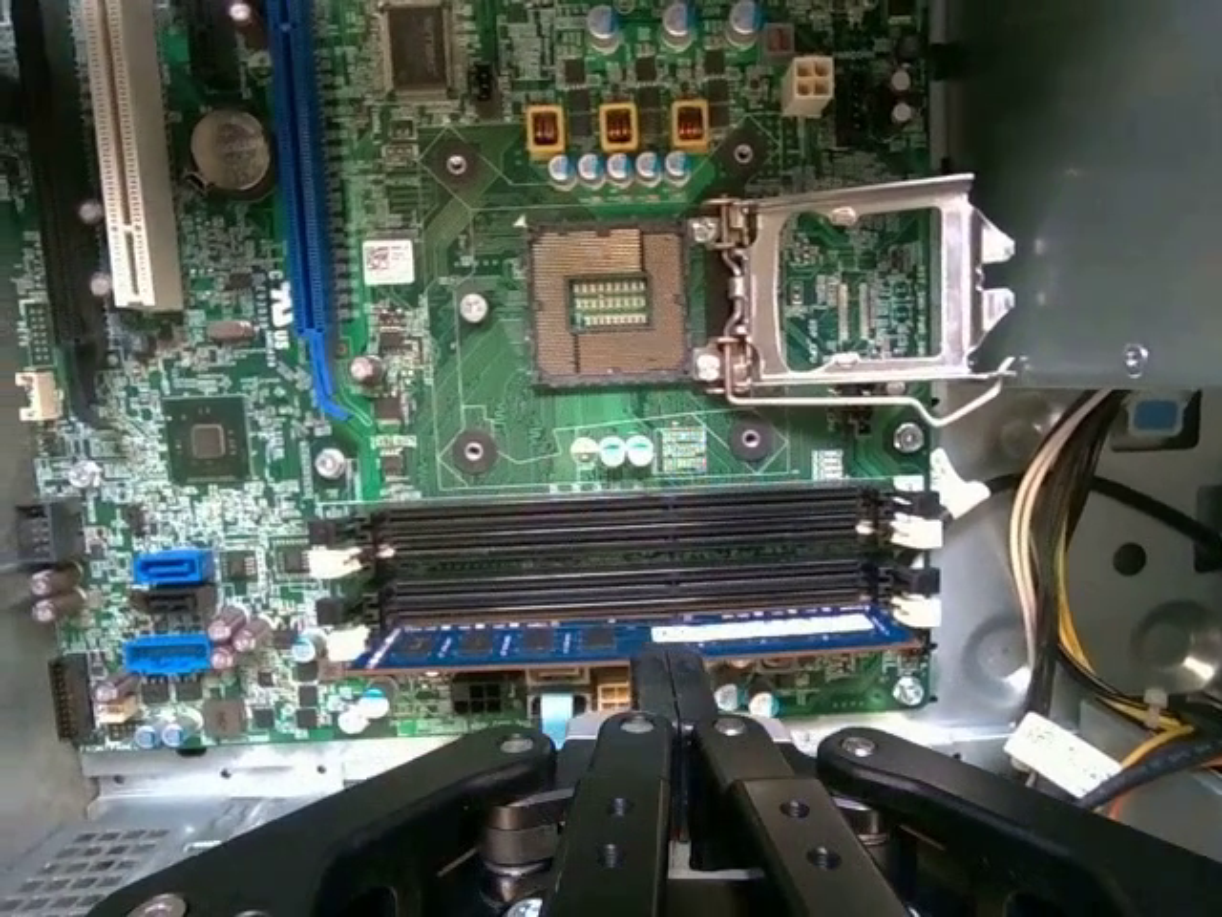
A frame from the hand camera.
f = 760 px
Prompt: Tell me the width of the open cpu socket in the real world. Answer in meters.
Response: 0.039

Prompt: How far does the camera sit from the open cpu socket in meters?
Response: 0.199

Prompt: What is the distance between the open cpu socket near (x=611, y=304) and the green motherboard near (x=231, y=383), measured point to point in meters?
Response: 0.103

